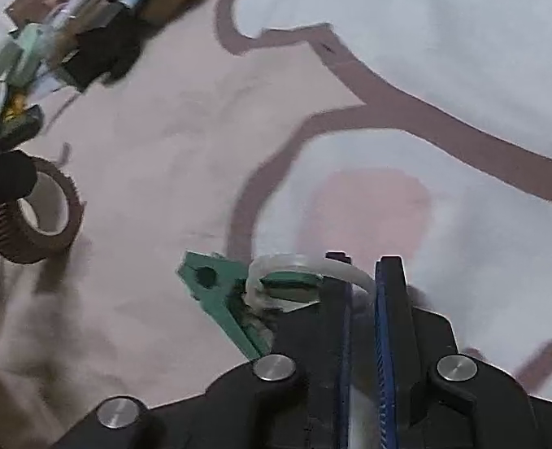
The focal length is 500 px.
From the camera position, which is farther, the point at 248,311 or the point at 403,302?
the point at 248,311

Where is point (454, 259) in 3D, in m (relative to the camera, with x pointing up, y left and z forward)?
(-0.010, -0.047, 0.128)

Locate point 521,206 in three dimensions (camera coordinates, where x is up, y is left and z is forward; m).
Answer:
(0.004, -0.065, 0.123)

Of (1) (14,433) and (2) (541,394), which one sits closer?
(2) (541,394)

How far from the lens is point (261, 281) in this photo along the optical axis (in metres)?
0.139

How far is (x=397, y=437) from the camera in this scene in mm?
71

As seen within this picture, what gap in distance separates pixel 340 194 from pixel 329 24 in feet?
0.272

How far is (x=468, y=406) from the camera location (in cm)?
7.2

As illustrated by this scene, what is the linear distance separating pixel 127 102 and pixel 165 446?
210 mm

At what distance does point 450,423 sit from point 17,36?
1.356 feet

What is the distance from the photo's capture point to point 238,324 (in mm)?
142

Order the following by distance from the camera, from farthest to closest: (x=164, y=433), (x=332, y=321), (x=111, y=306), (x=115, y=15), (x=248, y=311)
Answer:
(x=115, y=15)
(x=111, y=306)
(x=248, y=311)
(x=332, y=321)
(x=164, y=433)

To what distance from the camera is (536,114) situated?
0.132 meters

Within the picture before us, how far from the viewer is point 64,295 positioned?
203mm

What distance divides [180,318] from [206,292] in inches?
1.06

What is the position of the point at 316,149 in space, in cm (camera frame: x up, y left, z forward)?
(2.5, -1.4, 16.9)

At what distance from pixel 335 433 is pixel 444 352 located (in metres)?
0.027

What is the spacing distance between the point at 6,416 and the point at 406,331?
0.191m

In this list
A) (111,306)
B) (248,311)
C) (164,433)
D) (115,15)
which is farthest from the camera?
(115,15)

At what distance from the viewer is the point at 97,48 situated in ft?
0.861

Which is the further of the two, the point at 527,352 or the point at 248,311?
the point at 248,311

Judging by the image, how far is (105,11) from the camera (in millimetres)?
259

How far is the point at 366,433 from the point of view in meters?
0.120
